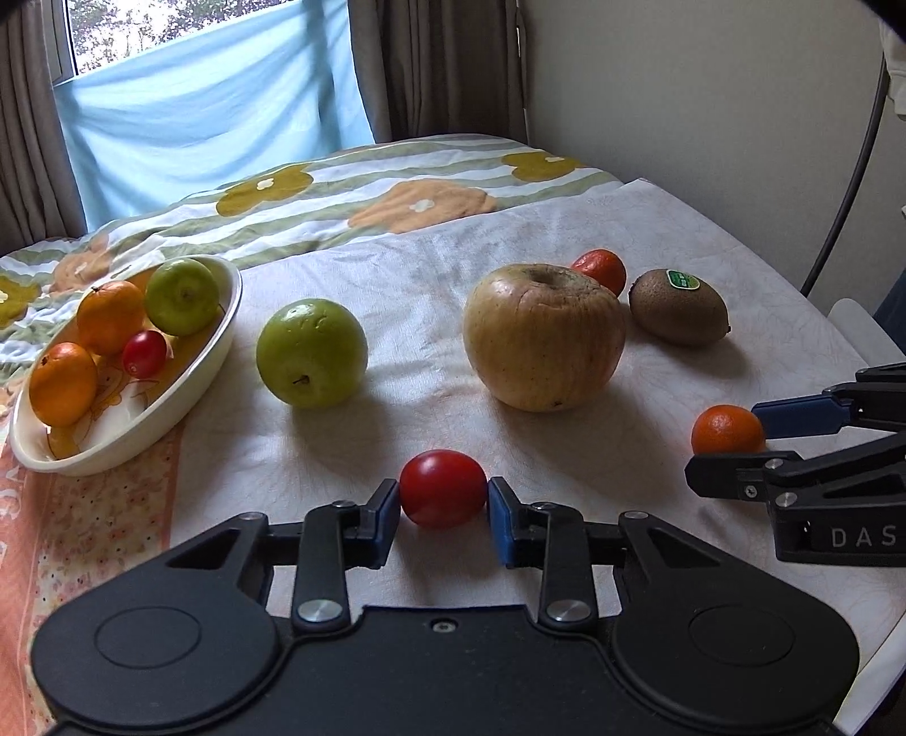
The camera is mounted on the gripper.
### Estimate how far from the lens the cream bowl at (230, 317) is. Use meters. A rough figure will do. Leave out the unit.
0.21

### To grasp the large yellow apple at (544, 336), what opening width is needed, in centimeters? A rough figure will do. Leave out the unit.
7

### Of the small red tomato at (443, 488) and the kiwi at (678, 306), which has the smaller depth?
small red tomato

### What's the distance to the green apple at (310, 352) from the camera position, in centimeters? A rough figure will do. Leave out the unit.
18

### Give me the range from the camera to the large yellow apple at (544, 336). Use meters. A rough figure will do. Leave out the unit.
0.16

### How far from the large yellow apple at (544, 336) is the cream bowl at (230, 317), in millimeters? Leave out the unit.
166

